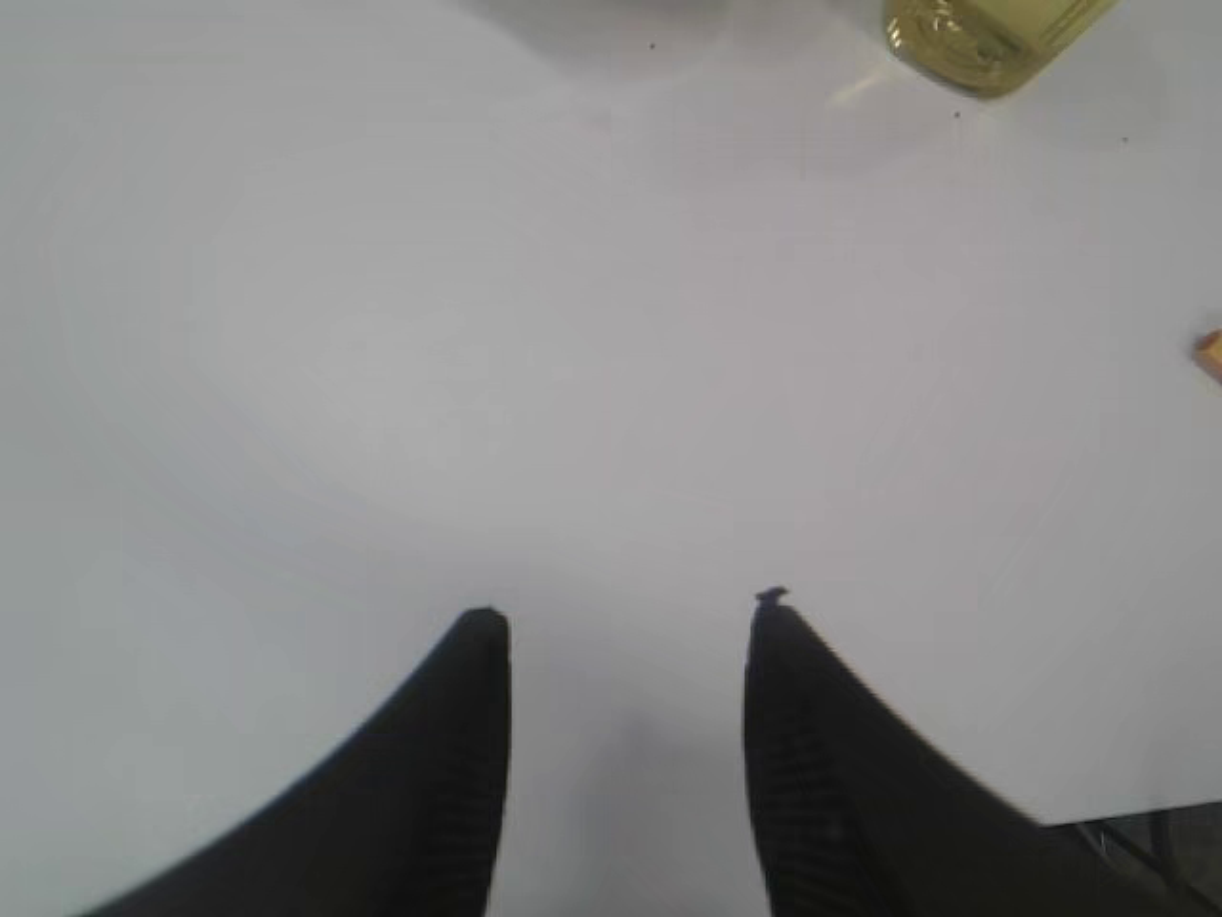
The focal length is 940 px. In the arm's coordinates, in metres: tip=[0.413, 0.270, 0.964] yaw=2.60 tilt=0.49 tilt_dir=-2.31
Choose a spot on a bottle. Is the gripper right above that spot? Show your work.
Bottle: at (986, 46)
Where the gripper would land: (558, 583)
Error right in the image ≈ 0.147 m
Error up in the image ≈ 0.189 m
Image right, in the arm's axes = (cos(yaw), sin(yaw)) = (cos(2.60), sin(2.60)) = (-0.857, 0.516)
Image up, in the arm's axes = (-sin(yaw), cos(yaw)) = (-0.516, -0.857)
Move = error right × image right + error up × image up = 0.147 × (-0.857, 0.516) + 0.189 × (-0.516, -0.857) = (-0.224, -0.086) m
Target = tip + move = (0.413, 0.270) + (-0.224, -0.086) = (0.189, 0.184) m
Length of the move = √((-0.224)² + (-0.086)²) = 0.240 m
Lined up (within 0.02 m)? 0.240 ≥ 0.02, so no
